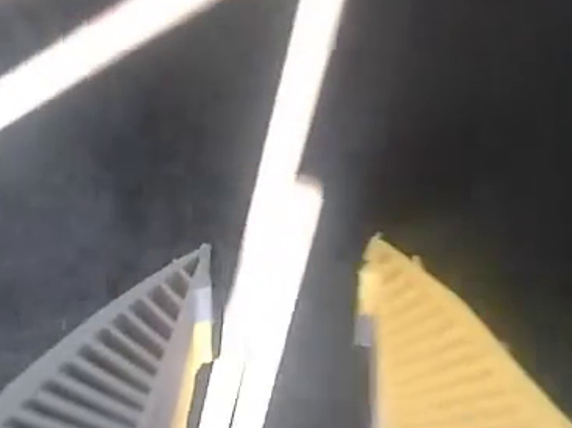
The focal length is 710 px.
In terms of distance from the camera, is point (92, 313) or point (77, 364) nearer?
point (77, 364)

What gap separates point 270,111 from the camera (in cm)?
12.4

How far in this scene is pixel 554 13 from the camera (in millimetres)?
116

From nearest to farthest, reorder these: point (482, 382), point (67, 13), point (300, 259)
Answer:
point (482, 382) < point (67, 13) < point (300, 259)

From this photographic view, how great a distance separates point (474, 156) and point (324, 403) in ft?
0.209

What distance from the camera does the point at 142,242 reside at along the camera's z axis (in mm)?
137

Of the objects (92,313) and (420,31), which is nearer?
(420,31)

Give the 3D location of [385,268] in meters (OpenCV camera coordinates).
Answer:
(0.017, 0.009, 0.123)

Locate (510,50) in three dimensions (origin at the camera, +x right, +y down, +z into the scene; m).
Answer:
(0.038, -0.028, 0.119)

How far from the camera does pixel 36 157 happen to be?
12.8 cm

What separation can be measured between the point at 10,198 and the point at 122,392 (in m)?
0.054

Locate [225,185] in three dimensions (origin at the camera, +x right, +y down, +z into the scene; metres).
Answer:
(-0.011, -0.005, 0.131)

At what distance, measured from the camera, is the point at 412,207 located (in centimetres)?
13.3

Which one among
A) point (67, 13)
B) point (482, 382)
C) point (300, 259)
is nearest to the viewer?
point (482, 382)

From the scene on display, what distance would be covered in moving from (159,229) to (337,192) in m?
0.034

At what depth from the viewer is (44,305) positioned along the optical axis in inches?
5.65

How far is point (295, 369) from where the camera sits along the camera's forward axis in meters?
0.151

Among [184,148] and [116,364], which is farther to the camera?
[184,148]

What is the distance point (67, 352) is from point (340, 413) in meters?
0.075

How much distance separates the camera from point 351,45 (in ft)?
0.388

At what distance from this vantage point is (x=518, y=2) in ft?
0.377

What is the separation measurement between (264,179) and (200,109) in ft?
0.058
